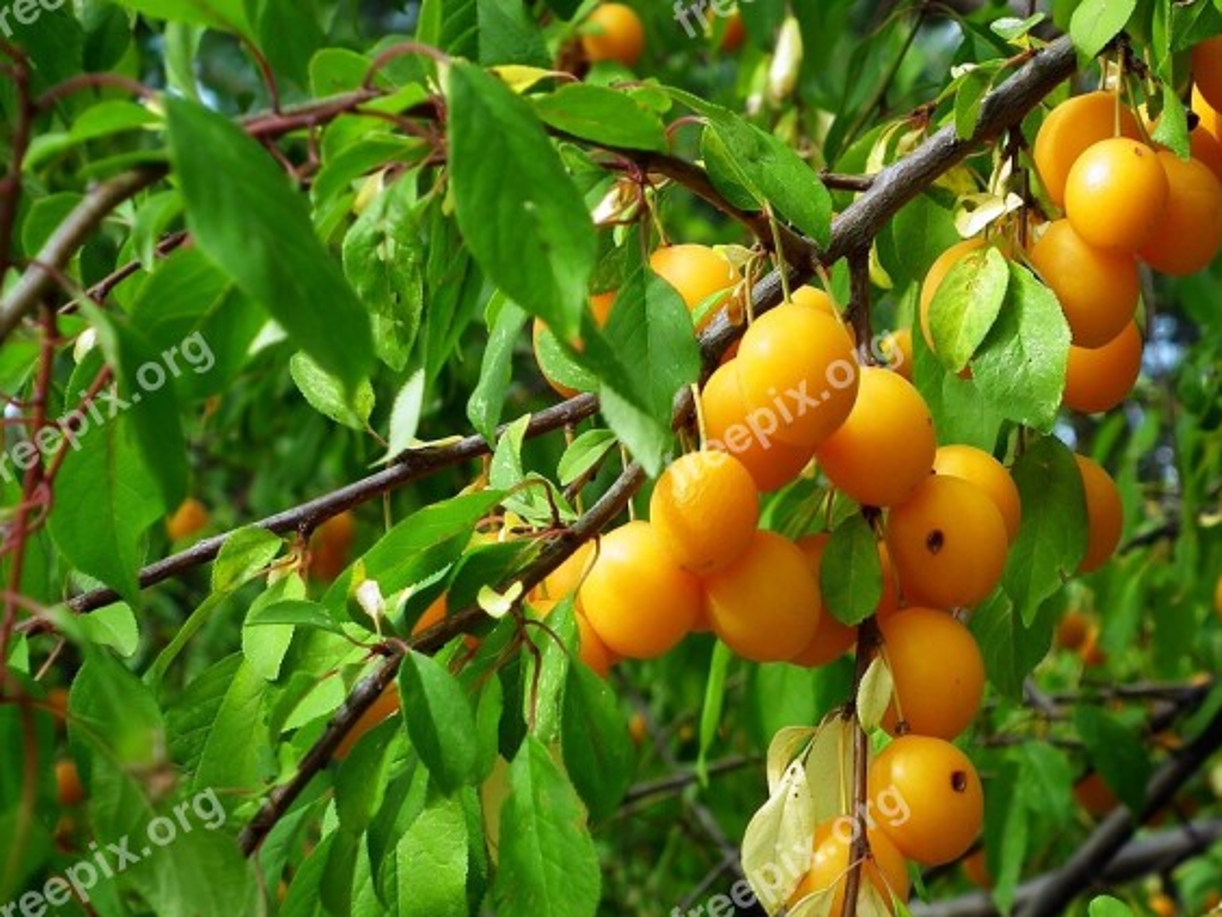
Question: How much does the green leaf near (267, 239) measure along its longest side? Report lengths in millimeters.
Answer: 62 mm

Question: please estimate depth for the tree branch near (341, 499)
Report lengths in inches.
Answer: 26.1 in

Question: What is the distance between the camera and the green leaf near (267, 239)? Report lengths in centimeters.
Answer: 49.2 cm

